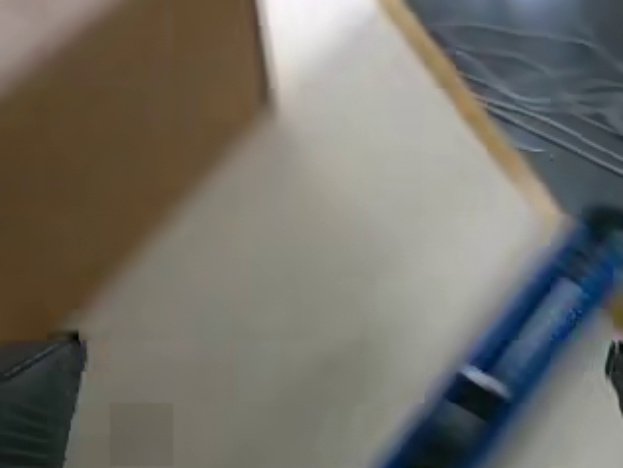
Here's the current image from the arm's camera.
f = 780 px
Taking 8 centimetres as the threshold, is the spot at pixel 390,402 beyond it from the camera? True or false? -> True.
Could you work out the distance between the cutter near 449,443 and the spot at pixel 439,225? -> Around 6.4 centimetres.
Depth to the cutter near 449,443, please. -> Around 14.4 centimetres.
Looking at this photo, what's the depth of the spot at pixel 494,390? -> Around 15.1 centimetres.
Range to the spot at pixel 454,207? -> Around 19.6 centimetres.
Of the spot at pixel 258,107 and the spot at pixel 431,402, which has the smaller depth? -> The spot at pixel 431,402.
